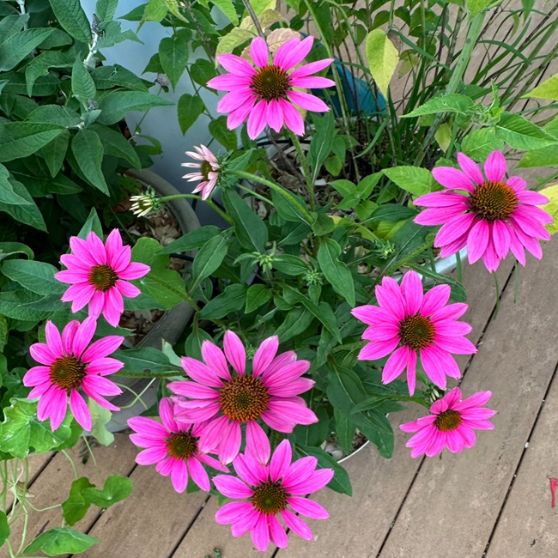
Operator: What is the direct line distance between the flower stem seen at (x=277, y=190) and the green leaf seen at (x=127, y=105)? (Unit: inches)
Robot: Approx. 6.6 inches.
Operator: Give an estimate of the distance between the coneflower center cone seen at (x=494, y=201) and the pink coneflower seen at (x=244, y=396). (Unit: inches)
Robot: Approx. 8.8 inches.
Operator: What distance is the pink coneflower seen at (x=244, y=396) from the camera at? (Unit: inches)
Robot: Approx. 25.7 inches.
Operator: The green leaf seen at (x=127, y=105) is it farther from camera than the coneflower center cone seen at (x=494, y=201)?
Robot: Yes.
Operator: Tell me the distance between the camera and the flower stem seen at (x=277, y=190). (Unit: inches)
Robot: Approx. 26.3 inches.
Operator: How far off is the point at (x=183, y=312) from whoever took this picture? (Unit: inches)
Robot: Approx. 38.0 inches.
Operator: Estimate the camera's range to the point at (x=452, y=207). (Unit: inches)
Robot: Approx. 24.7 inches.
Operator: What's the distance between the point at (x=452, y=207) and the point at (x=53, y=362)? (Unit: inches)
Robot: Approx. 12.3 inches.
